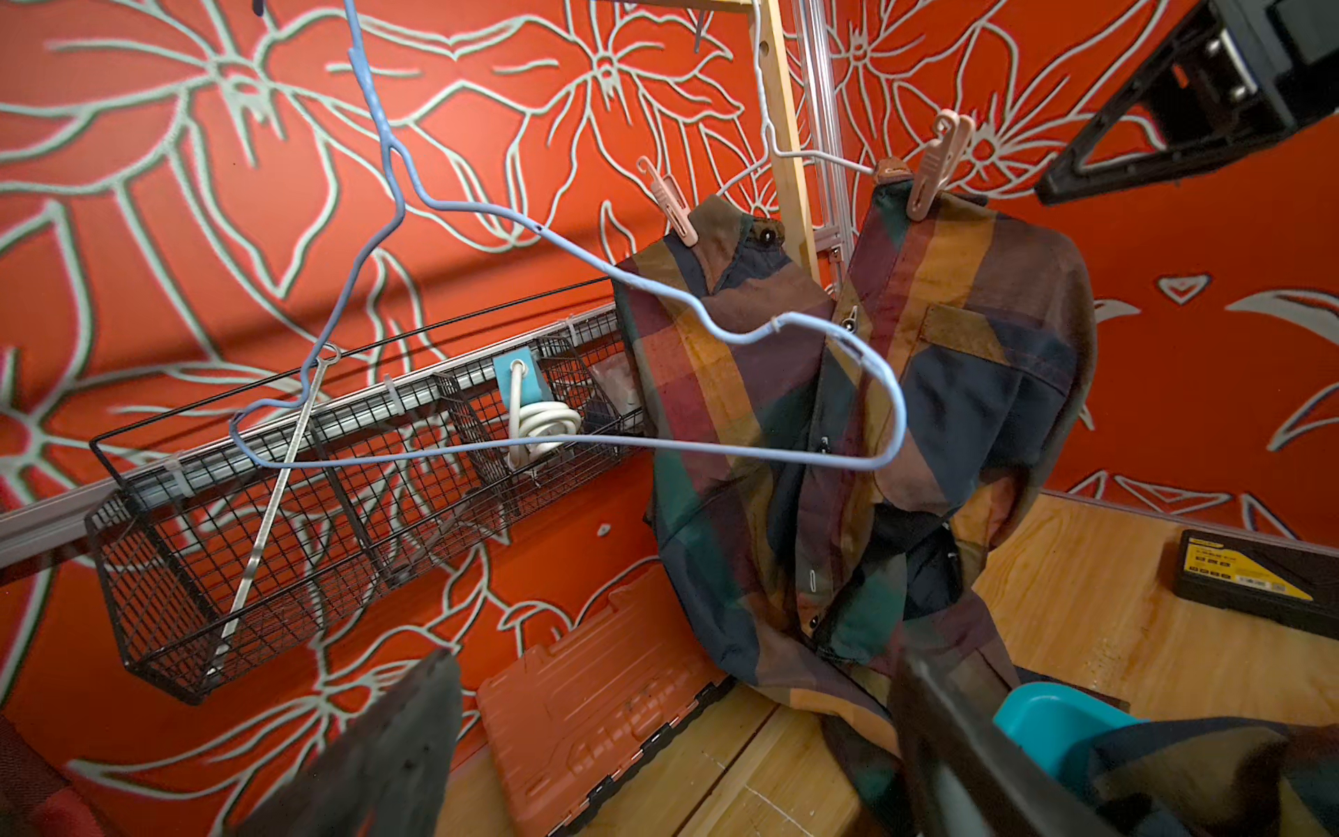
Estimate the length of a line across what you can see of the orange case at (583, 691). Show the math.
True span ≈ 16.8 cm
Opposite edges: (551, 645), (637, 767)
Span in the image = √((637 - 551)² + (767 - 645)²) = 149 px
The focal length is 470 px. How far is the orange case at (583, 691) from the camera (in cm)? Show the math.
Depth = focal length × true span / span in the image = 470 × 16.8 / 149 = 53.0 cm
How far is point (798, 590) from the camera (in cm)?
38.7
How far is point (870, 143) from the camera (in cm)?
77.6
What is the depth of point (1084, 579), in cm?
53.2
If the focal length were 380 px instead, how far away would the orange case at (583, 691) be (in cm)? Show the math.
Depth = focal length × true span / span in the image = 380 × 16.8 / 149 = 42.8 cm
